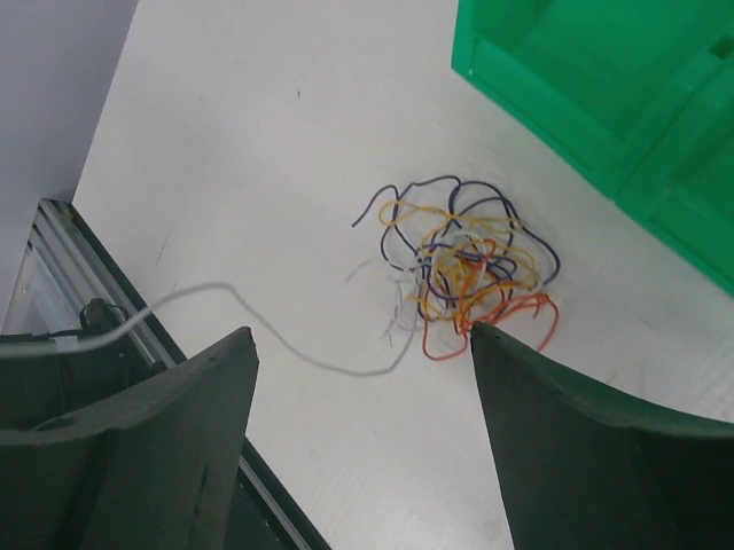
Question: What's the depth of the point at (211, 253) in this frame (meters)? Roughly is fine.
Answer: 0.42 meters

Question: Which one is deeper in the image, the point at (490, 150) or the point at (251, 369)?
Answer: The point at (490, 150)

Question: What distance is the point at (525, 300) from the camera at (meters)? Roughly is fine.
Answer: 0.26 meters

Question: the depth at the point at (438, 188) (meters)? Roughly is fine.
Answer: 0.29 meters

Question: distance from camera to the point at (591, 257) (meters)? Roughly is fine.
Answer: 0.24 meters

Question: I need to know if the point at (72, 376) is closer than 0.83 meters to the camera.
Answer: Yes

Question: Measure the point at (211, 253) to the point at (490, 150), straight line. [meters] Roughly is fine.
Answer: 0.27 meters

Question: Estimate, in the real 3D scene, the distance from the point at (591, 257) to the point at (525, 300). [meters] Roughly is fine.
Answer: 0.04 meters

